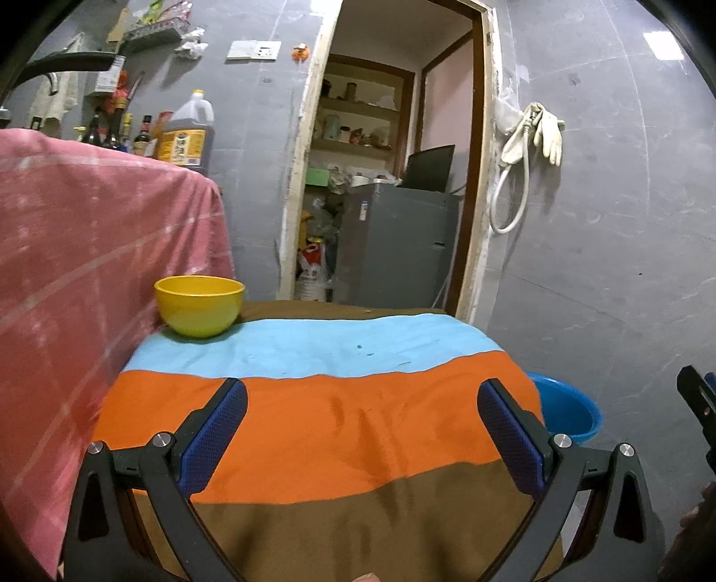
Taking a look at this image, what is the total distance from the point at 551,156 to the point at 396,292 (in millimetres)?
967

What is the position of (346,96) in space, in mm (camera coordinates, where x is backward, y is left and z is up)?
(-1759, 107, 1647)

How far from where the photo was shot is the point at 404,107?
6.020ft

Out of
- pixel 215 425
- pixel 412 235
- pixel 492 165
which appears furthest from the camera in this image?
pixel 412 235

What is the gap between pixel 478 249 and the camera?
1010 mm

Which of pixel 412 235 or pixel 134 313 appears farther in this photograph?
pixel 412 235

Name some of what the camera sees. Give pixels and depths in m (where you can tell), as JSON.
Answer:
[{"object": "pink-covered counter", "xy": [90, 251]}, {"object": "grey fridge", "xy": [394, 251], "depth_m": 1.314}, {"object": "striped tablecloth", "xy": [313, 425], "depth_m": 0.216}, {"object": "yellow bowl", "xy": [199, 305], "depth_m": 0.301}]

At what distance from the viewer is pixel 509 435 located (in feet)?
0.25

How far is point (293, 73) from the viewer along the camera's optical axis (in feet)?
2.09

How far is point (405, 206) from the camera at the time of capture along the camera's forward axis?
49.22 inches

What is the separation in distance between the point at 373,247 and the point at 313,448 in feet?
3.77

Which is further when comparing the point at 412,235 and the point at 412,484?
the point at 412,235

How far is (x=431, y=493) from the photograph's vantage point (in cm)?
15.9

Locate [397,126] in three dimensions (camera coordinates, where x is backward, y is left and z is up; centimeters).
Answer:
(-190.7, -30.9, 143.6)

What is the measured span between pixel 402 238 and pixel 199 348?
114.0 centimetres

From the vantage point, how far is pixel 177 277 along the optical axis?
371mm

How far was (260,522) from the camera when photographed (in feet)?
0.41

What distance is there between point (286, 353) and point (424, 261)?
1149 millimetres
